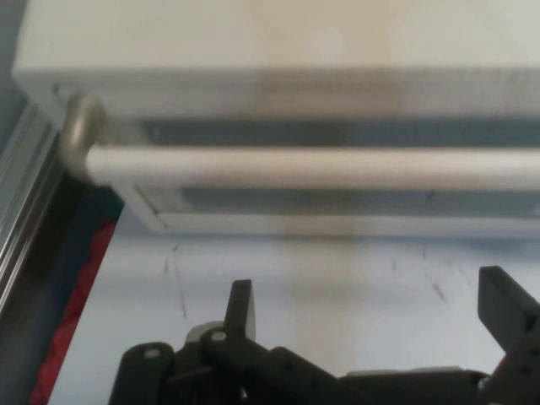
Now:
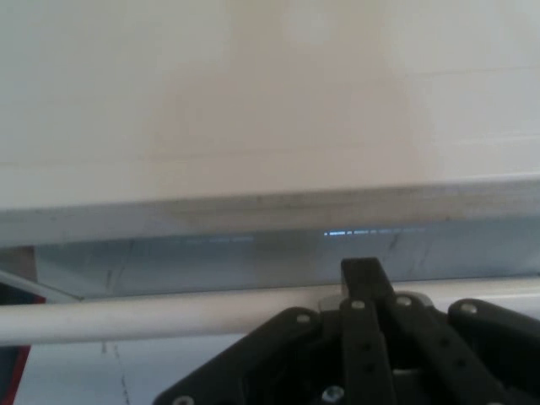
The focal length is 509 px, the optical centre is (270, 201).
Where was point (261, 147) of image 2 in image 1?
[348, 39]
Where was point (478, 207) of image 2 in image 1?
[523, 103]
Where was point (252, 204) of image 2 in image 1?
[338, 84]
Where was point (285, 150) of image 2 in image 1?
[368, 42]
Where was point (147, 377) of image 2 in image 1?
[202, 295]
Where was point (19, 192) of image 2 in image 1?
[156, 62]
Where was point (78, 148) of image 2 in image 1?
[202, 33]
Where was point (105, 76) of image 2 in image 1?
out of view
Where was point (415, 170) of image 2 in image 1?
[475, 61]
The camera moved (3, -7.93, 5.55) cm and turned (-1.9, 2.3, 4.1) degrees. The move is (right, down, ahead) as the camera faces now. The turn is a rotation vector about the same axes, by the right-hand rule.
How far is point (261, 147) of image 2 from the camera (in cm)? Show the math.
Match in image 1: (348, 39)
Lens distortion: small
Corrected for the turn = (348, 39) rotated by (1.9, -2.3, -4.1) degrees = (316, 17)
Shift in y = 17 − 147 = -130 px
Pixels from centre = 17 − 201 = -184 px
Depth = (focal length × move down − pixels from centre × move ahead) / shift = (509 × (-7.93) − (-184) × 5.55) / (-130) = (-4036.37 − (-1021.2)) / (-130) = -3015.17 / (-130) = 23.2 cm
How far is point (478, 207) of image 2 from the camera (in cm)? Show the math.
Match in image 1: (523, 103)
Lens distortion: small
Corrected for the turn = (523, 103) rotated by (1.9, -2.3, -4.1) degrees = (492, 70)
Shift in y = 70 − 207 = -137 px
Pixels from centre = 70 − 201 = -131 px
Depth = (focal length × move down − pixels from centre × move ahead) / shift = (509 × (-7.93) − (-131) × 5.55) / (-137) = (-4036.37 − (-727.05)) / (-137) = -3309.32 / (-137) = 24.2 cm
